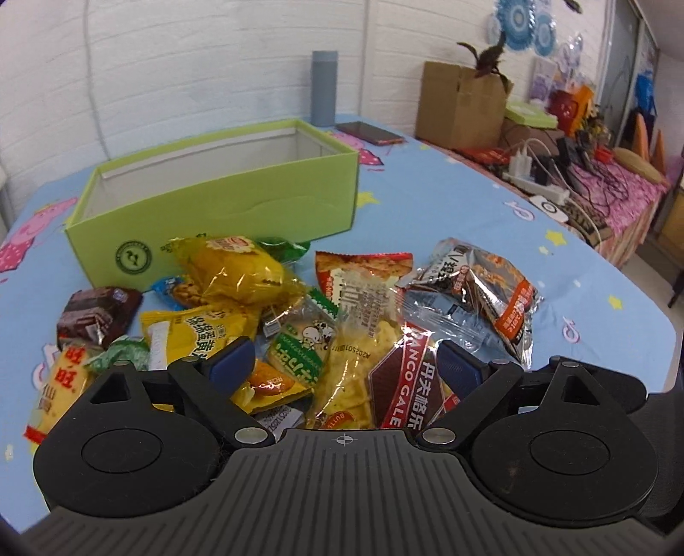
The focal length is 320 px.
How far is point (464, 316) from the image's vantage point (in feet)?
0.76

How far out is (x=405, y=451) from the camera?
5.6cm

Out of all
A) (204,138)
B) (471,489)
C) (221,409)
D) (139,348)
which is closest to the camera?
(471,489)

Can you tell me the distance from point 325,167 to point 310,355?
17.7cm

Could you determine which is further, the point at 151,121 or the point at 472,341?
the point at 151,121

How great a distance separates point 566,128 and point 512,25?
63.4 centimetres

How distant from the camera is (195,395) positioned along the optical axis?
74mm

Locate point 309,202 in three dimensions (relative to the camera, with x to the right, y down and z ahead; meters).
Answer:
(-0.038, -0.062, 0.302)

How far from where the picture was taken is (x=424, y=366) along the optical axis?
172 mm

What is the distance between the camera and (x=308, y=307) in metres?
0.21

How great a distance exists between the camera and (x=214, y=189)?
0.24m

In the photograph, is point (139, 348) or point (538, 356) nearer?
point (139, 348)

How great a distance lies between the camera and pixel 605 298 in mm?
293

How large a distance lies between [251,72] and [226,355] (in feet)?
2.36

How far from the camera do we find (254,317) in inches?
7.71

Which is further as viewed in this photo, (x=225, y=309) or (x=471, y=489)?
(x=225, y=309)

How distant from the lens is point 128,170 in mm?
311

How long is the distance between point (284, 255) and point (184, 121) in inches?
22.08

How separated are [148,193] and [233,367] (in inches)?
13.28

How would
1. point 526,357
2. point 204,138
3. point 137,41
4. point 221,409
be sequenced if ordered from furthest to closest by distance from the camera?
point 137,41 → point 204,138 → point 526,357 → point 221,409

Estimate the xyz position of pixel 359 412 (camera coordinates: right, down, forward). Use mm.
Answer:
(5, 73, 148)

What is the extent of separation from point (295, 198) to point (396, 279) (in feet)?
0.40

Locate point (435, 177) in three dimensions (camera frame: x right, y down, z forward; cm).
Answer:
(14.1, -14.5, 49.1)
